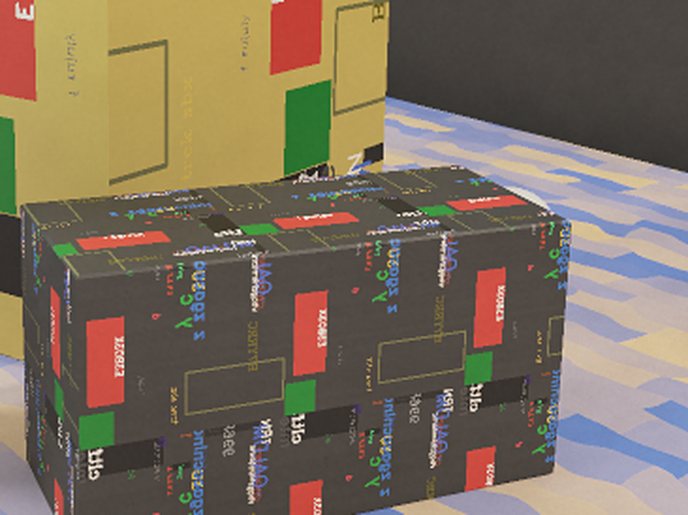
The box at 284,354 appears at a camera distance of 0.366m.
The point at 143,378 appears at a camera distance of 0.351m.
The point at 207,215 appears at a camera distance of 0.386m.
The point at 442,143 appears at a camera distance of 0.806m.
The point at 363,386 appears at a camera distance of 0.379m.
